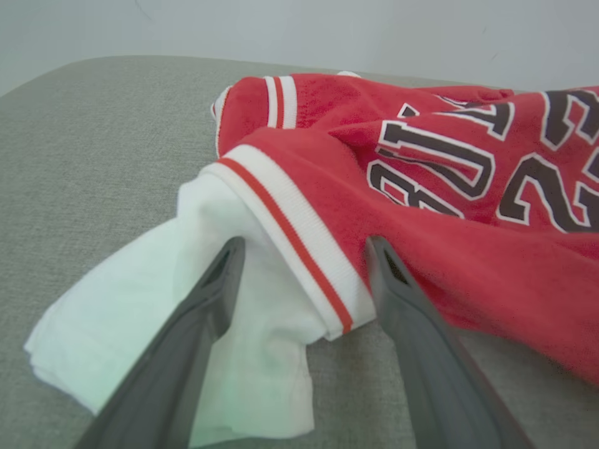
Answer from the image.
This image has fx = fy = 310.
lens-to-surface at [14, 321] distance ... 12 cm
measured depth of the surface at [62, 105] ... 24 cm
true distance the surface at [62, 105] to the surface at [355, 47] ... 41 cm
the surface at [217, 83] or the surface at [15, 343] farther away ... the surface at [217, 83]
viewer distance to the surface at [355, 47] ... 48 cm
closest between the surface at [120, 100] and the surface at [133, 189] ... the surface at [133, 189]
